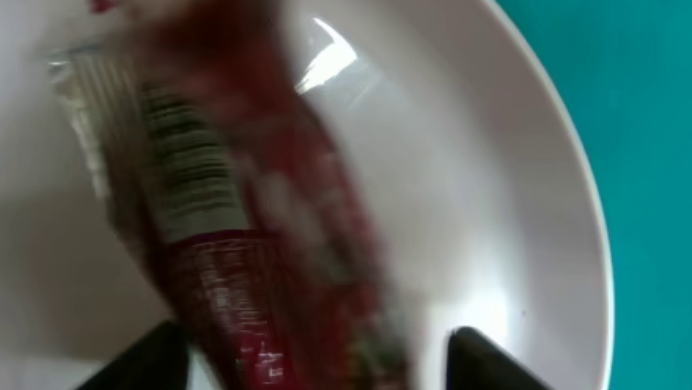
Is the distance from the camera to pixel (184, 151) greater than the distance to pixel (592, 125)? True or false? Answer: false
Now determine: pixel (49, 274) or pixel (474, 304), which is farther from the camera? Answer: pixel (474, 304)
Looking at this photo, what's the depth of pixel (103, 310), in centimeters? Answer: 9.4
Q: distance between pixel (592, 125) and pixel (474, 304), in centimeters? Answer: 4.7
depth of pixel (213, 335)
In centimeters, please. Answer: 8.6
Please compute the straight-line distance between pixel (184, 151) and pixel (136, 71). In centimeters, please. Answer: 1.5
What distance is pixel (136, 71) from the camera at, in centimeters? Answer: 7.8
